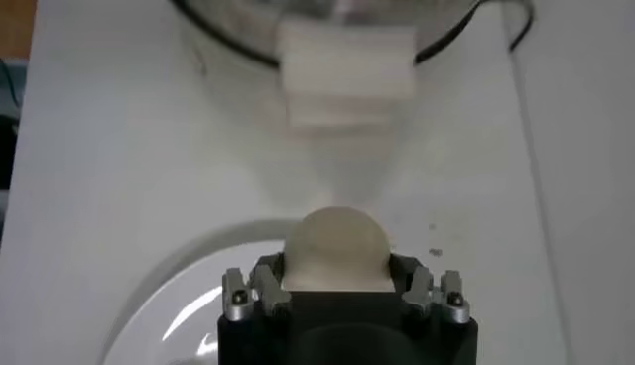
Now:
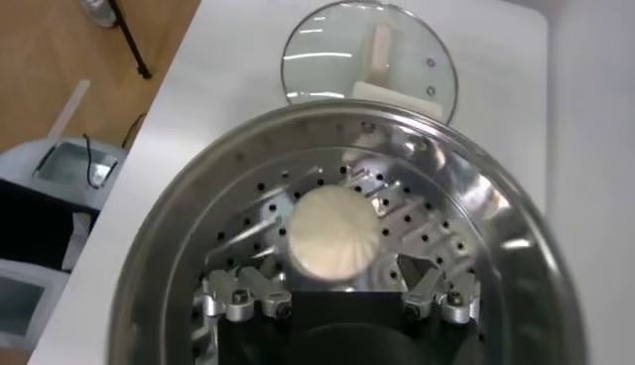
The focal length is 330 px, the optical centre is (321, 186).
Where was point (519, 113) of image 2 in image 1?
out of view
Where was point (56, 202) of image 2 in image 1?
out of view
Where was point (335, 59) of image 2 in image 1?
out of view
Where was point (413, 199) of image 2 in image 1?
out of view
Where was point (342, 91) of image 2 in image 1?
out of view
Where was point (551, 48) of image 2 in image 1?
out of view
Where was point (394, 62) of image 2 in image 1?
out of view
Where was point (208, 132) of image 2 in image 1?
out of view
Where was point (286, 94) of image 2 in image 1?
out of view
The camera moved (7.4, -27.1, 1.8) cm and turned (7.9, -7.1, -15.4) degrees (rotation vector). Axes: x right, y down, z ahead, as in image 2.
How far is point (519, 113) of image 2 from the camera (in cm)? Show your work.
In image 1: out of view, so can't triangulate
Depth by eye ≈ 51.9 cm
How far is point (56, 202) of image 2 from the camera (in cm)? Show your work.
In image 1: out of view, so can't triangulate
Depth by eye ≈ 80.2 cm
